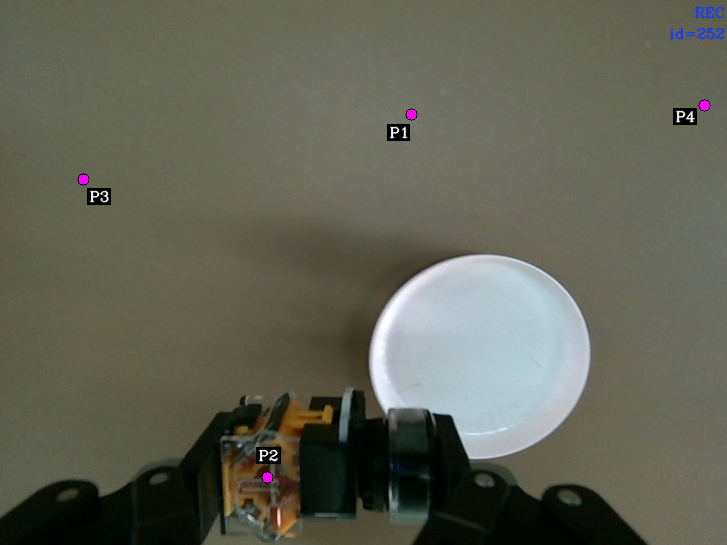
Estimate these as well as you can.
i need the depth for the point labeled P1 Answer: 35 cm.
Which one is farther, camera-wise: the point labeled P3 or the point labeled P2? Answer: The point labeled P3.
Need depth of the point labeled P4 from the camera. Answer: 34 cm.
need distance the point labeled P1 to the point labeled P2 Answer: 30 cm.
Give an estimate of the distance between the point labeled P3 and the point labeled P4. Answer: 51 cm.
